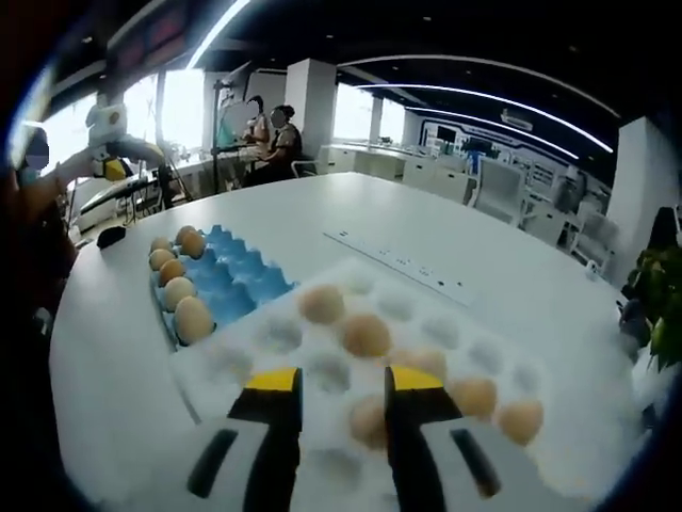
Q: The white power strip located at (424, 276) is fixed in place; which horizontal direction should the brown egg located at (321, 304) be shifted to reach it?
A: right
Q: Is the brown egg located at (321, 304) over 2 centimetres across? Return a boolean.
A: True
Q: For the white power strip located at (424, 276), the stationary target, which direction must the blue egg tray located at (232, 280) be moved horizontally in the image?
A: right
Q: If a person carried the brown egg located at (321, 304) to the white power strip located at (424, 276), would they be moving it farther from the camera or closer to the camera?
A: farther
